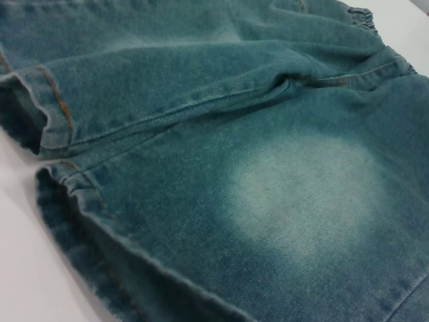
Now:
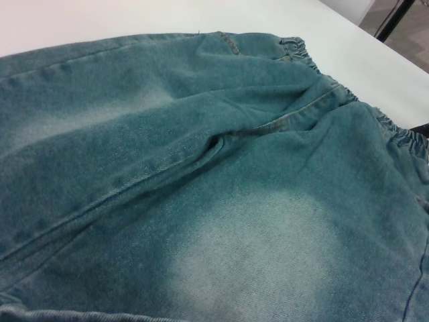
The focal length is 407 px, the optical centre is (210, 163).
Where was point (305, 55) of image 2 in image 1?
[372, 27]
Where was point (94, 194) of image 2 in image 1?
[174, 102]
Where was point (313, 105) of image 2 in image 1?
[375, 72]
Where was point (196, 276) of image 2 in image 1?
[253, 188]
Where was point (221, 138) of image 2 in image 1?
[287, 80]
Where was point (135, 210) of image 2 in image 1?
[206, 124]
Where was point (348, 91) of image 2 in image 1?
[410, 66]
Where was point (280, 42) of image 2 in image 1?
[349, 10]
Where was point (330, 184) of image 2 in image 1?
[382, 142]
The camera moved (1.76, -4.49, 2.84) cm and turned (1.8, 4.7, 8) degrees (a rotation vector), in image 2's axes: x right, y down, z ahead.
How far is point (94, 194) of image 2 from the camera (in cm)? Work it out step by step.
Match in image 1: (174, 102)
Lens distortion: small
Corrected for the turn = (174, 102) rotated by (-1.8, -4.7, -8) degrees = (133, 122)
Disparity in y = 122 − 194 = -72 px
Pixels from centre = 122 − 163 = -41 px
Depth = (focal length × move down − pixels from centre × move ahead) / disparity = (407 × (-4.49) − (-41) × 2.84) / (-72) = (-1827.43 − (-116.44)) / (-72) = -1710.99 / (-72) = 23.8 cm
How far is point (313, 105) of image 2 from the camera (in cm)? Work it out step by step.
Match in image 1: (375, 72)
Lens distortion: small
Corrected for the turn = (375, 72) rotated by (-1.8, -4.7, -8) degrees = (324, 69)
Disparity in y = 69 − 105 = -36 px
Pixels from centre = 69 − 163 = -94 px
Depth = (focal length × move down − pixels from centre × move ahead) / disparity = (407 × (-4.49) − (-94) × 2.84) / (-36) = (-1827.43 − (-266.96)) / (-36) = -1560.47 / (-36) = 43.3 cm
